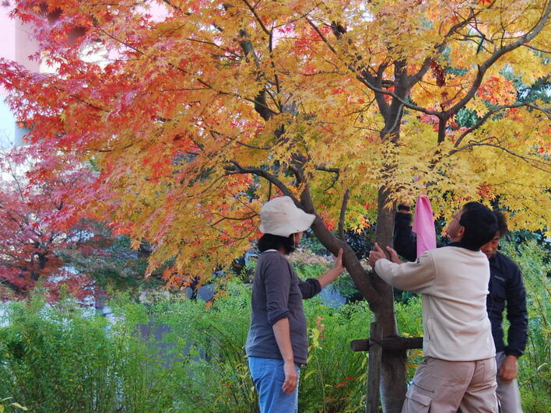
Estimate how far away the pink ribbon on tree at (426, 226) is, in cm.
443.4
